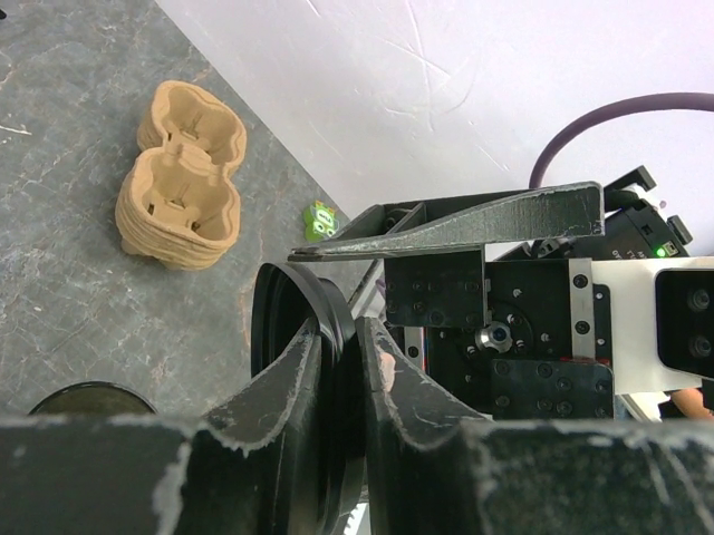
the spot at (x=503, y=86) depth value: 662 mm
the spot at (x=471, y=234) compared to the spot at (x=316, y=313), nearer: the spot at (x=316, y=313)
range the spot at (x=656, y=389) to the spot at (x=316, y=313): 160 mm
